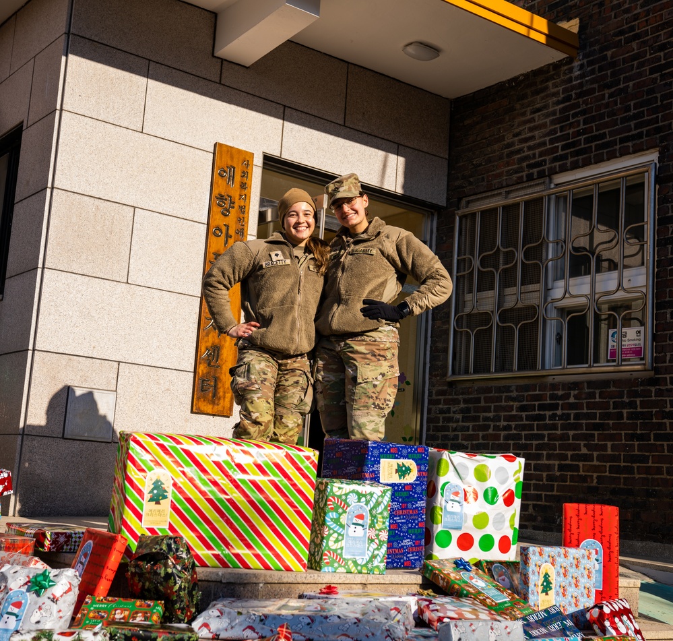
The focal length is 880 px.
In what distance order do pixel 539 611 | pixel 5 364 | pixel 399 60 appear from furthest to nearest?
pixel 399 60
pixel 5 364
pixel 539 611

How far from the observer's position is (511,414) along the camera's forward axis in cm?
761

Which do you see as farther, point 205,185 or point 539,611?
point 205,185

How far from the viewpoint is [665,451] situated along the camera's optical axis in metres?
6.34

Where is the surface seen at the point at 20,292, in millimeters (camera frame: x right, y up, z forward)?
(-2370, 207, 6613)

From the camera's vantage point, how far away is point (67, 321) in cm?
645

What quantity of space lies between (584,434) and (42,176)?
463 cm

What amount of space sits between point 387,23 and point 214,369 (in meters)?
3.20

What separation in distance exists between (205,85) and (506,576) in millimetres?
4805

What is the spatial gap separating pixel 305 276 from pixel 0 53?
15.6 feet

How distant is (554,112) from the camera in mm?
7730

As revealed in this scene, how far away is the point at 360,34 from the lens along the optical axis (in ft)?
24.7

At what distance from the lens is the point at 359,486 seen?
3.89m

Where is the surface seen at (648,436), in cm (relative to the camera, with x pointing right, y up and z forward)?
(229, -85, 648)

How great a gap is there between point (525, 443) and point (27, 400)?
400cm

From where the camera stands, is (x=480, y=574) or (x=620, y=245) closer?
(x=480, y=574)

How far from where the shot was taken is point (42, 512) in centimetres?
617

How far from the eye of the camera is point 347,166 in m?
8.04

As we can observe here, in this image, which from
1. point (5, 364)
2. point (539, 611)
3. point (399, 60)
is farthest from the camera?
point (399, 60)

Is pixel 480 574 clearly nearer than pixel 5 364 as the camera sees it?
Yes

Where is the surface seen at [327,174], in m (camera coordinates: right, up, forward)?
(-0.08, 1.32, 7.97)

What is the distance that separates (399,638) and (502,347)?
495cm

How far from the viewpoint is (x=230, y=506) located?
148 inches
